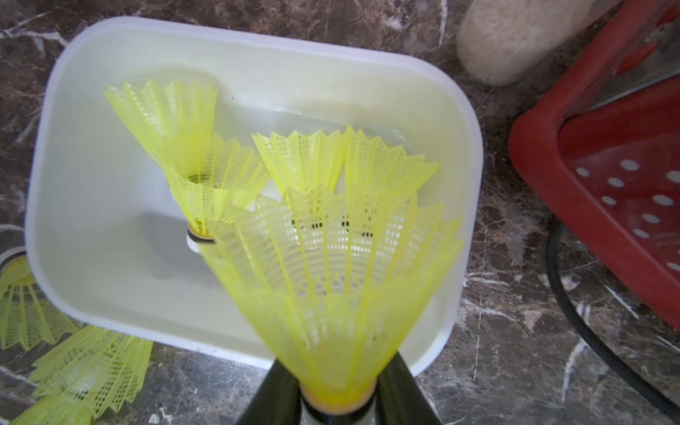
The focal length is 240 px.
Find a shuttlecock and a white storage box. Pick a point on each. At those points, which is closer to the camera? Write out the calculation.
Shuttlecock: pixel (303, 160), depth ~ 14.7 cm
White storage box: pixel (117, 267), depth ~ 16.8 cm
Compare the depths: 14.7 < 16.8
Answer: shuttlecock
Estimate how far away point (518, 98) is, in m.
0.180
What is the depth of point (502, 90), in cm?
18.1
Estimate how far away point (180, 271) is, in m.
0.193
